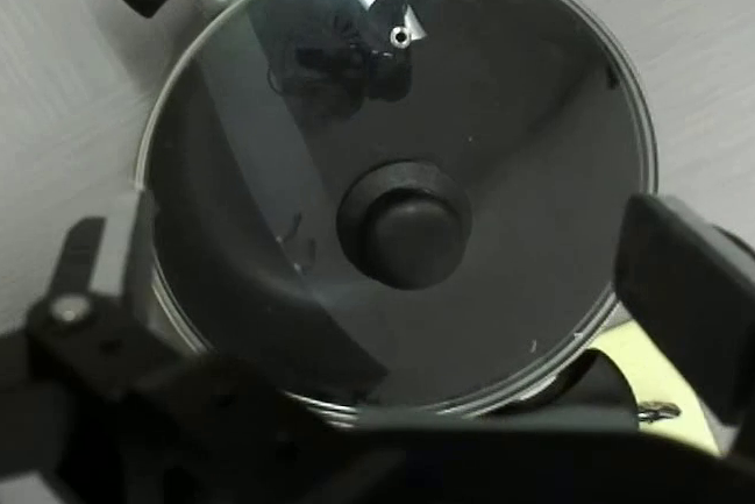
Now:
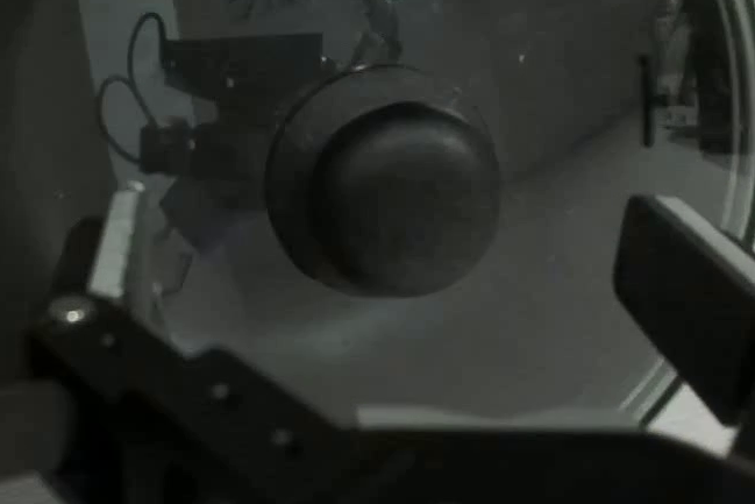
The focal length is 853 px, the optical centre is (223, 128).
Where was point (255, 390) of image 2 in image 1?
on the gripper
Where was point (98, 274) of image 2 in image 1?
on the gripper
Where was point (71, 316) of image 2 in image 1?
on the gripper
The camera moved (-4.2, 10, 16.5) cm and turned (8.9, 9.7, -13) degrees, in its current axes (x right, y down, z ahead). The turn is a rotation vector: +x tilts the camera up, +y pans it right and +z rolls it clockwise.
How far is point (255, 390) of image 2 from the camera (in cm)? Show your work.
Same point in image 1: it moves with the camera, so can't triangulate
Depth ≈ 9.3 cm
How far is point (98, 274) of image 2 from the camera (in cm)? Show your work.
Same point in image 1: it moves with the camera, so can't triangulate
Depth ≈ 12.7 cm
